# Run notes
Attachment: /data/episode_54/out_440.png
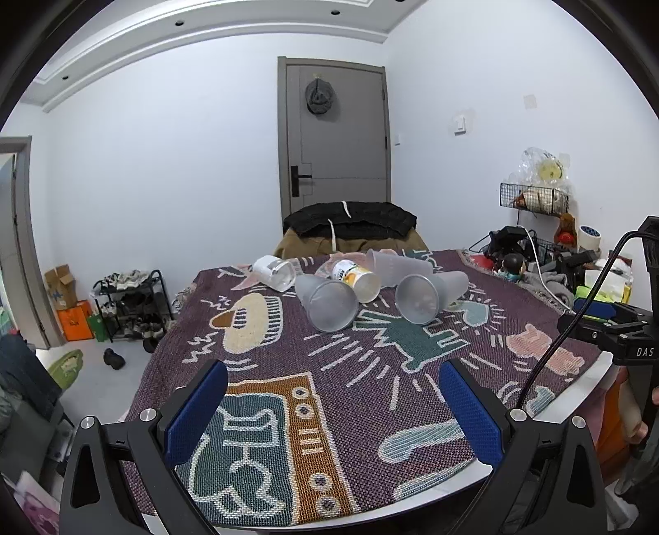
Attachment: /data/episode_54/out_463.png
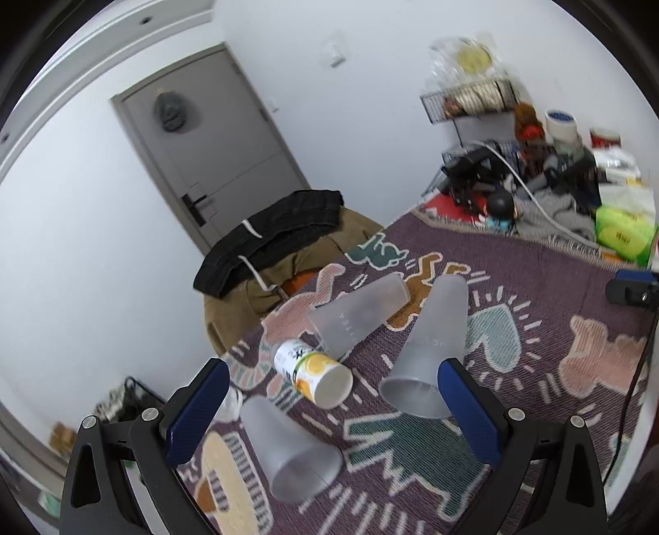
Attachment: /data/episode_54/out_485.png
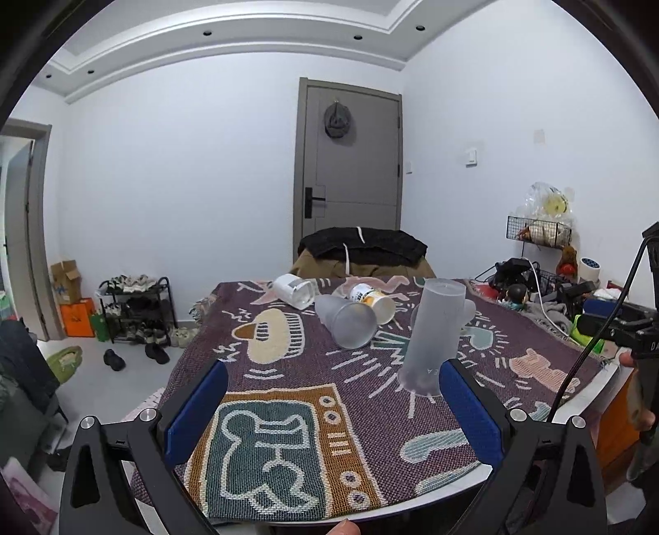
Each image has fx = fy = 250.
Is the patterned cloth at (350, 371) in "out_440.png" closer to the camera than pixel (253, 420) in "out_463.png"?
no
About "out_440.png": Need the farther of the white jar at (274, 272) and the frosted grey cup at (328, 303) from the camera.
white jar
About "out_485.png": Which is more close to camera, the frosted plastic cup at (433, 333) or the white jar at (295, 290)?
frosted plastic cup
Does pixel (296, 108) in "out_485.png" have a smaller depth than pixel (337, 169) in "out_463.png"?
no
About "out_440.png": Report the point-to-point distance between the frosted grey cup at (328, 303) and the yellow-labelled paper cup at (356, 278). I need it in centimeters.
11.0
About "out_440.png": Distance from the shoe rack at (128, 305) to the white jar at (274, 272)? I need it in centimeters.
172.2
